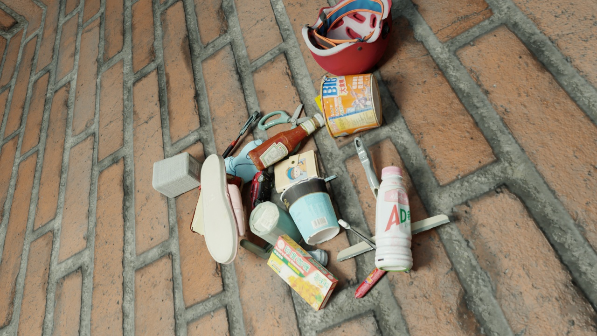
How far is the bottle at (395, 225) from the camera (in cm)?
81.3
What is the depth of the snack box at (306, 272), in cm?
89.4
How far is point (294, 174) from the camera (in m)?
1.04
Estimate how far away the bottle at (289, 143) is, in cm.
106.3
